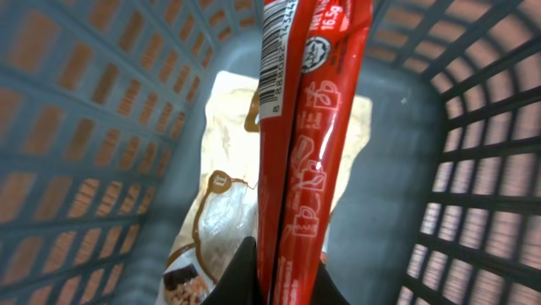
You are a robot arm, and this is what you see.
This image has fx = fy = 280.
Q: From the wrist cam's point of view, where is the basket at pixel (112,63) relative to the gripper's aim, horizontally and vertically?
A: 3.7 in left, then 1.9 in up.
Q: how much do we shift the wrist sideways to center the fingers on the red stick packet at pixel (342,16)
A: 0.6 in right.
Q: What is the forward (approach-axis) distance from the jaw tips to the basket?
A: About 3.9 in.
